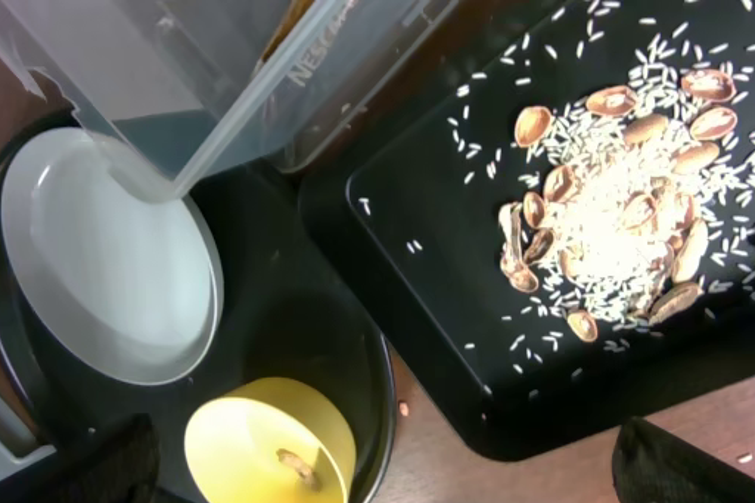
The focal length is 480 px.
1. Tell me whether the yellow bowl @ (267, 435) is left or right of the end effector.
left
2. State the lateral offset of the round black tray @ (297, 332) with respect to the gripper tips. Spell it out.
left by six centimetres
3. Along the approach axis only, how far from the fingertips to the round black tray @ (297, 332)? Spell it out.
twenty centimetres
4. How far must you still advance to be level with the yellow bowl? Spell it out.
twenty centimetres
